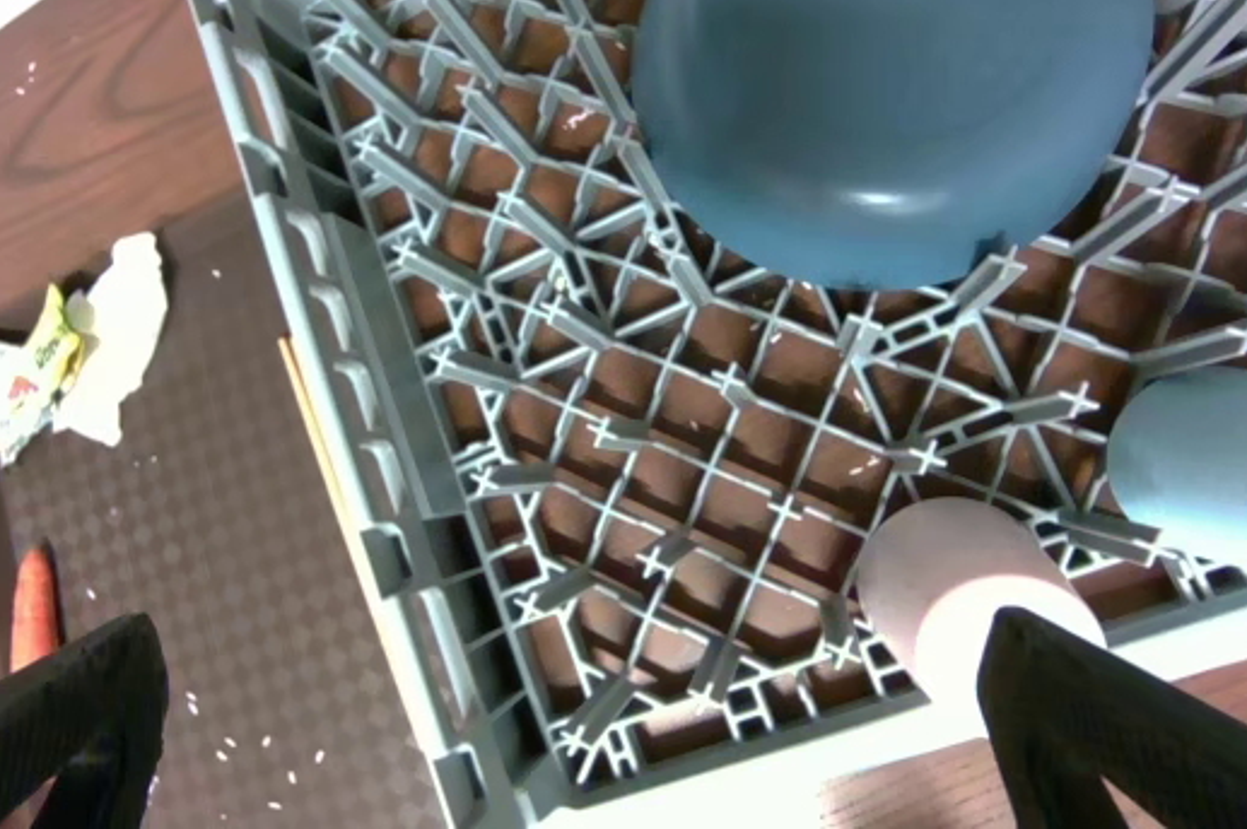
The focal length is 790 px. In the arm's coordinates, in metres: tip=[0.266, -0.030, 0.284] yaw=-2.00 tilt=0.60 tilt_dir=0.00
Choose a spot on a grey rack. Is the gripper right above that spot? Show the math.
Grey rack: pixel (500, 30)
Going straight down, the gripper lands at: (752, 533)
Error right in the image ≈ -0.128 m
Error up in the image ≈ 0.268 m
Image right, in the arm's axes = (cos(yaw), sin(yaw)) = (cos(-2.00), sin(-2.00)) = (-0.416, -0.909)
Image up, in the arm's axes = (-sin(yaw), cos(yaw)) = (0.909, -0.416)
Move = error right × image right + error up × image up = -0.128 × (-0.416, -0.909) + 0.268 × (0.909, -0.416) = (0.297, 0.005) m
Goal = tip + move = (0.266, -0.030) + (0.297, 0.005) = (0.563, -0.025) m
Distance to move = √(0.297² + 0.005²) = 0.297 m
Lined up (within 0.02 m)? 0.297 ≥ 0.02, so no
